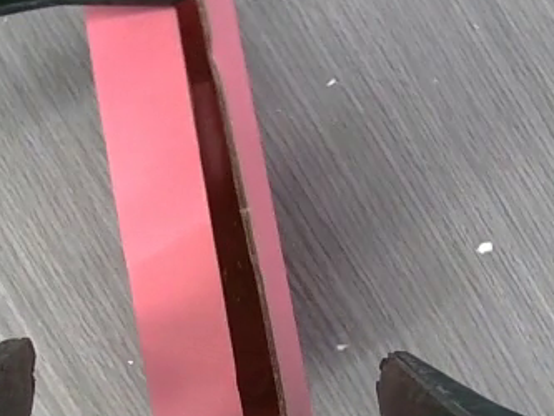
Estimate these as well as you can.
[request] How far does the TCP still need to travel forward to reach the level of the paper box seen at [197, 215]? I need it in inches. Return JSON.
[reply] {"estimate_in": 1.1}
